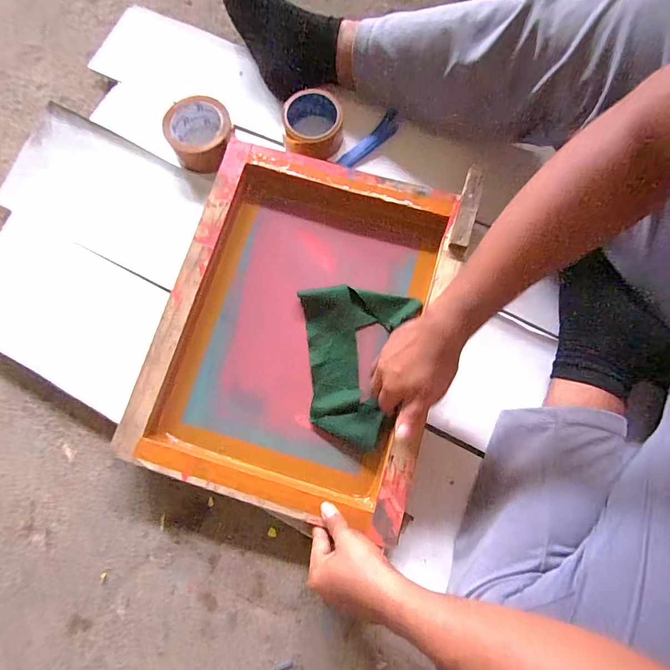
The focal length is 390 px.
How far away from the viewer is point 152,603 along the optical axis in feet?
1.67

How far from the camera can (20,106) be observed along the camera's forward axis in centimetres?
66.5

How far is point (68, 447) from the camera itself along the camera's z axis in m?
0.55

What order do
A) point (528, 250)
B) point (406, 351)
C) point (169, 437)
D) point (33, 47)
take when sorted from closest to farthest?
1. point (528, 250)
2. point (406, 351)
3. point (169, 437)
4. point (33, 47)

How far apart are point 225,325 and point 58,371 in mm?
242

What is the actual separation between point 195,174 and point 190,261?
0.15 meters

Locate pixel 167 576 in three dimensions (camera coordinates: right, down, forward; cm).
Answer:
(-22.2, 32.1, 51.4)

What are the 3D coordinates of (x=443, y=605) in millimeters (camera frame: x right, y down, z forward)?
(101, 254, 363)

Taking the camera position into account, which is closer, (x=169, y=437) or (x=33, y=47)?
(x=169, y=437)

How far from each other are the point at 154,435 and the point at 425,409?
0.34m

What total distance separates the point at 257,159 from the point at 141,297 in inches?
10.28

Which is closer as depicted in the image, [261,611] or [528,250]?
[528,250]

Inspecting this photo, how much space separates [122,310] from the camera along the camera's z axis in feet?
1.86

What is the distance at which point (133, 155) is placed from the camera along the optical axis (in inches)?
23.63

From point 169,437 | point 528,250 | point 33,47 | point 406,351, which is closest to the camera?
point 528,250

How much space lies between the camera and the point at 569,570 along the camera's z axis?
0.38m

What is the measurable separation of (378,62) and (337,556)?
0.65 metres

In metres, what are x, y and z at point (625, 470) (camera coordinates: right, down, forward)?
(0.326, 0.152, 0.435)

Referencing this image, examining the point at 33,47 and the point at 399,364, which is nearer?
the point at 399,364

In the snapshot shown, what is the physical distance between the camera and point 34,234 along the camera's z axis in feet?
1.93

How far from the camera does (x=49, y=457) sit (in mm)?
545

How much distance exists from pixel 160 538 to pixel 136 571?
52mm

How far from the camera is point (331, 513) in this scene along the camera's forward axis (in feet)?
1.53
